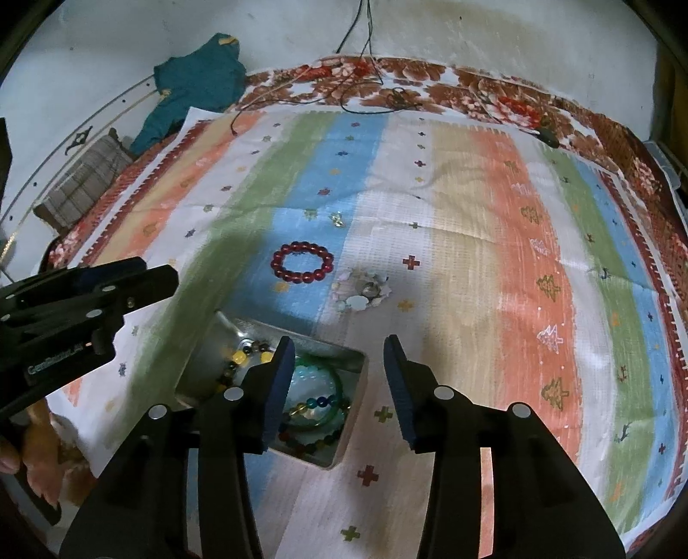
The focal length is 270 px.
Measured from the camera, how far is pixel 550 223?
32.2cm

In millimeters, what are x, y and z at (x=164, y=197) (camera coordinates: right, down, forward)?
(-377, -176, 446)

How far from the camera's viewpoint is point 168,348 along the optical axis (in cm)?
25.9

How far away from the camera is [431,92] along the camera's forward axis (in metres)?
0.589

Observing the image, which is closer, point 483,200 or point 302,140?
point 483,200

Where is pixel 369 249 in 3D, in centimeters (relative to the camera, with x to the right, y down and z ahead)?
(3.1, -3.9, 32.0)

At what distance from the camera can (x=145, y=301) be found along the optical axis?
10.9 cm

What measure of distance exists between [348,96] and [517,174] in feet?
1.656

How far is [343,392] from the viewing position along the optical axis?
21.9 cm

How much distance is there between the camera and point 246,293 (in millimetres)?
302

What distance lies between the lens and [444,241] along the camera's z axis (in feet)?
1.028

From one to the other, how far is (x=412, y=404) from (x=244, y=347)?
22.5cm

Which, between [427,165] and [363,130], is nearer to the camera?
[427,165]

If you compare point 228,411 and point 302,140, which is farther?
point 302,140

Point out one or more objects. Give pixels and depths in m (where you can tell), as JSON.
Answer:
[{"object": "open metal tin", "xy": [359, 366]}, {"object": "small gold trinket", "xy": [338, 220], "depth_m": 0.351}, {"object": "green bangle", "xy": [318, 404]}]

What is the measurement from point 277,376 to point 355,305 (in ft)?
0.612

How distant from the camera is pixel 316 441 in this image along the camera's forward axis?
20.4 cm

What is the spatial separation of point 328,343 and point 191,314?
0.196m
